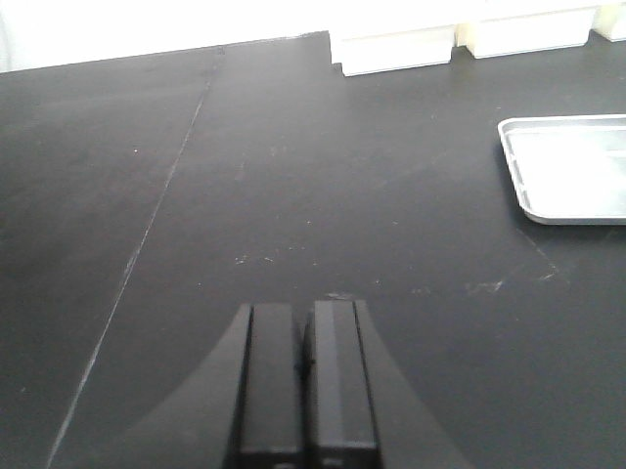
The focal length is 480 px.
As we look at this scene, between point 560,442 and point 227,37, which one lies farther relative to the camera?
point 227,37

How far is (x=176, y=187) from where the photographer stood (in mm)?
442

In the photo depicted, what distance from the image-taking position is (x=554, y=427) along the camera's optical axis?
0.736 feet

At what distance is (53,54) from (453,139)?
0.671m

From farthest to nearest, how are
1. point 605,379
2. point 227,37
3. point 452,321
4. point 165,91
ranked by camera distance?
point 227,37 → point 165,91 → point 452,321 → point 605,379

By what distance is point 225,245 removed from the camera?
0.362 m

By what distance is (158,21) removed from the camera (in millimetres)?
757

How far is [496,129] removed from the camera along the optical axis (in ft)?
1.453

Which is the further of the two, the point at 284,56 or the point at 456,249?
the point at 284,56

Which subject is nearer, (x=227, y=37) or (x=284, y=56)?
(x=284, y=56)

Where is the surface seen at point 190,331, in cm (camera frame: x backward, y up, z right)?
(-30.0, -7.2, -7.1)

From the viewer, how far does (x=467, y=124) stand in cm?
45.9

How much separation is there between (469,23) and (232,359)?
0.574 meters

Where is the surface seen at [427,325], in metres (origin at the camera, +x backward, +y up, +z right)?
(-0.279, -0.063, 0.070)

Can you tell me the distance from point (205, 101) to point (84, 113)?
15.9cm

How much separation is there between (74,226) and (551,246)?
367mm

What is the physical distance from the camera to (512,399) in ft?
0.780

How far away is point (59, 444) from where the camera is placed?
0.250 m

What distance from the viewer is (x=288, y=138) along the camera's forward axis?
0.488 metres

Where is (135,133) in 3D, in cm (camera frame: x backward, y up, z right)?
(-54.8, 9.4, -19.3)

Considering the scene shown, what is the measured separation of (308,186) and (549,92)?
0.270 meters

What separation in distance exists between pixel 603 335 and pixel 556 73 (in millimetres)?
357

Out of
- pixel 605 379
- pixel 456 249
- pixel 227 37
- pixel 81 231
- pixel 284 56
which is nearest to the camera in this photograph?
pixel 605 379
